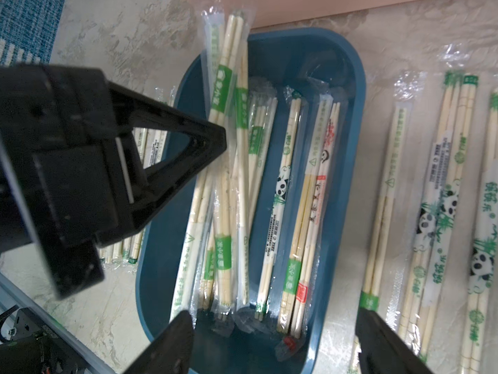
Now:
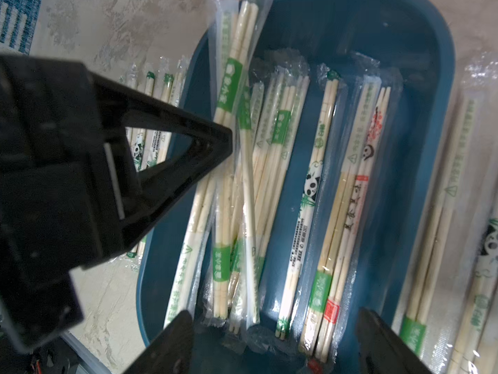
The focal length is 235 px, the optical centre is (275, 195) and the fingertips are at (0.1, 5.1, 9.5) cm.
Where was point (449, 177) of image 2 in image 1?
[388, 172]
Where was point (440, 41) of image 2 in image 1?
[356, 73]
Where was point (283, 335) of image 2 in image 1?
[261, 317]
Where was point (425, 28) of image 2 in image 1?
[346, 61]
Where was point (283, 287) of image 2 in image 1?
[260, 274]
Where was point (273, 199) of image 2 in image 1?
[251, 200]
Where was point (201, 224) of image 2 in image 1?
[201, 214]
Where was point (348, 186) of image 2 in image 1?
[311, 185]
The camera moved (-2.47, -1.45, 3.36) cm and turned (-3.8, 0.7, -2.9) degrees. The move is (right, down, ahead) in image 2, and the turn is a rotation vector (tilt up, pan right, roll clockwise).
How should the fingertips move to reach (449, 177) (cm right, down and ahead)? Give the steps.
Match in image 1: (388, 172)
Lens distortion: small
Without the rotation = (388, 172) rotated by (3.8, -0.7, 2.9) degrees = (387, 162)
Parallax in x = 387 − 449 = -62 px
Pixels from centre = 387 − 275 = 112 px
Depth = (focal length × move right − pixels from centre × move ahead) / parallax = (235 × (-2.47) − 112 × 3.36) / (-62) = (-580.45 − 376.32) / (-62) = -956.77 / (-62) = 15.4 cm
Right of the camera = (x − centre x) × depth / focal length = (449 − 275) × 15.4 / 235 = 11.4 cm
Down from the camera = (y − centre y) × depth / focal length = (177 − 195) × 15.4 / 235 = -1.2 cm
From the fingertips = (right, down, depth) − fingertips = (11.4, -1.2, 15.4) − (0.1, 5.1, 9.5) = (11.3, -6.3, 5.9) cm
Is that point where the fingertips would close? no
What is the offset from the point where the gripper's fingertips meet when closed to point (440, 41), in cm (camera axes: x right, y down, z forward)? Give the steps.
Match in image 1: (356, 73)
Lens distortion: small
Without the rotation = (356, 73) rotated by (3.8, -0.7, 2.9) degrees = (362, 57)
Parallax in x = 362 − 440 = -78 px
Pixels from centre = 362 − 275 = 87 px
Depth = (focal length × move right − pixels from centre × move ahead) / parallax = (235 × (-2.47) − 87 × 3.36) / (-78) = (-580.45 − 292.32) / (-78) = -872.77 / (-78) = 11.2 cm
Right of the camera ≈ 7.9 cm
Down from the camera ≈ -6.9 cm
From the fingertips = (right, down, depth) − fingertips = (7.9, -6.9, 11.2) − (0.1, 5.1, 9.5) = (7.8, -12.0, 1.7) cm
Is that point where the fingertips would close? no
